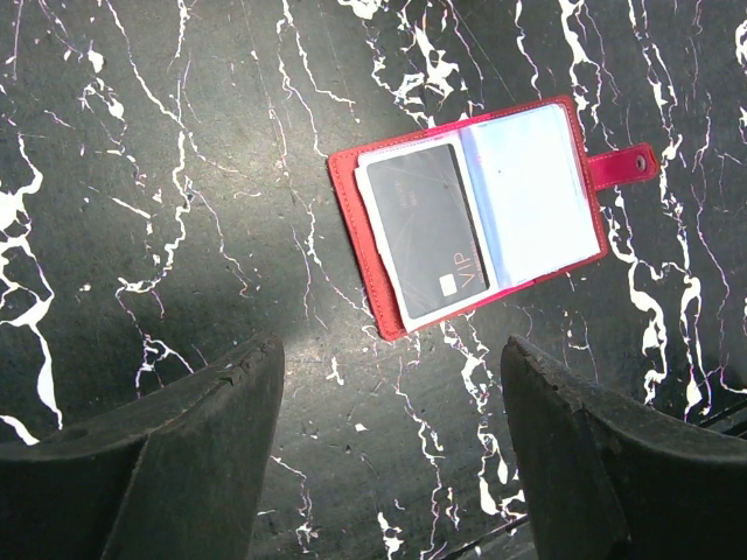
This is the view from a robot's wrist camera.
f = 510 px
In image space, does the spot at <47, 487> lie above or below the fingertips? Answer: below
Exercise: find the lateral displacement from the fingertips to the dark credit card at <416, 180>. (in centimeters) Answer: 1.2 cm to the right
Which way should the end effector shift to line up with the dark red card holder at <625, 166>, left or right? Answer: right
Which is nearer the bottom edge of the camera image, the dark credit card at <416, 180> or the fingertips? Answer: the fingertips
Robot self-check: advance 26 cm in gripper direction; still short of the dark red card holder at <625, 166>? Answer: nope
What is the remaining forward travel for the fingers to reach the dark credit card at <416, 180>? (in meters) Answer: 0.134 m
